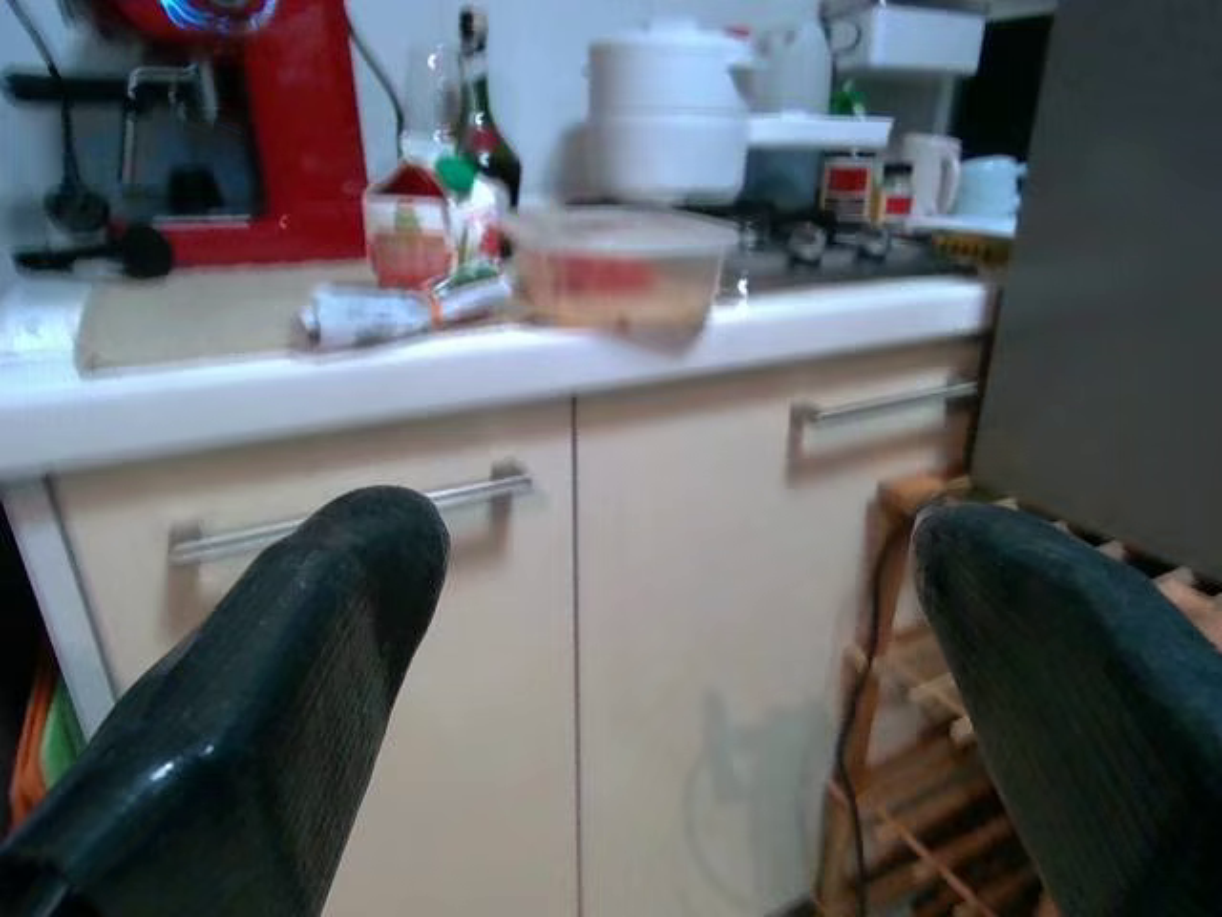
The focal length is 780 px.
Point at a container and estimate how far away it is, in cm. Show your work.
Position in the image: (596, 266)
Edge pixels: (518, 267), (720, 267)
Apparent size = 720 - 518 = 202 px
Actual size ≈ 12.7 cm
Depth = focal length · actual size / apparent size = 780 · 12.7 / 202 = 49.0 cm
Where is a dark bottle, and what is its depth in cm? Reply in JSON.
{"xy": [478, 134], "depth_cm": 85.7}
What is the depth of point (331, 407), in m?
0.42
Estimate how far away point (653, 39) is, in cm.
81.9
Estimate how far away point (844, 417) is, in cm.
63.4
